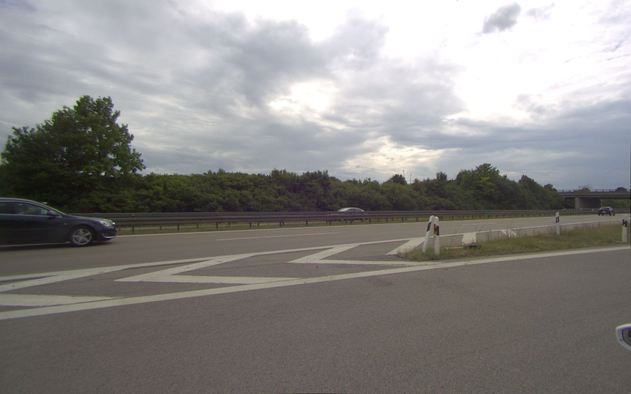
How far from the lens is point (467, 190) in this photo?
75667 millimetres

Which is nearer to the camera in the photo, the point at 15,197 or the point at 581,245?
the point at 581,245

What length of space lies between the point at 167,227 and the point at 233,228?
3110mm

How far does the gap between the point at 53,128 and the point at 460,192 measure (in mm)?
71070

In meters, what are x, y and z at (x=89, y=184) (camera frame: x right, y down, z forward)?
(-22.16, -1.43, 31.40)

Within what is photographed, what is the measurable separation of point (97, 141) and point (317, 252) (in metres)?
30.9

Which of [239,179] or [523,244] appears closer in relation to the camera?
[523,244]

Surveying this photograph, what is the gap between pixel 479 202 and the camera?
7498cm

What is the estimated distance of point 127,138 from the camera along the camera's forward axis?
3532cm

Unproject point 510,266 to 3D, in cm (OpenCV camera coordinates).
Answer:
(440, 148, 739)

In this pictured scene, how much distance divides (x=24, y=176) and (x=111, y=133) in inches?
311

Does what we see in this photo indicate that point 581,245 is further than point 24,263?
Yes

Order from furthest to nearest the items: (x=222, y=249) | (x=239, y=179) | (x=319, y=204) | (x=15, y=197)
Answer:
(x=319, y=204) > (x=239, y=179) > (x=15, y=197) > (x=222, y=249)

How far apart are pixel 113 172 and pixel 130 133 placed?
651cm

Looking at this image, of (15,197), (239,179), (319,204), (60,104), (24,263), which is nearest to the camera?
(24,263)

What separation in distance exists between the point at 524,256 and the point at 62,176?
3476cm

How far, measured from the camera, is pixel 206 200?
115 ft

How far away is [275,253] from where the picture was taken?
28.5 ft

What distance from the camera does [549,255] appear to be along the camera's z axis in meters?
8.92

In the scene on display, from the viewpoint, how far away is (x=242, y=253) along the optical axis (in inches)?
336

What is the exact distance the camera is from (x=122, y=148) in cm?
3564

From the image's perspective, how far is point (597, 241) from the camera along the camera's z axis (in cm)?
1185

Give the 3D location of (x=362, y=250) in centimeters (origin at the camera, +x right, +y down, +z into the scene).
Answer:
(131, 143, 950)
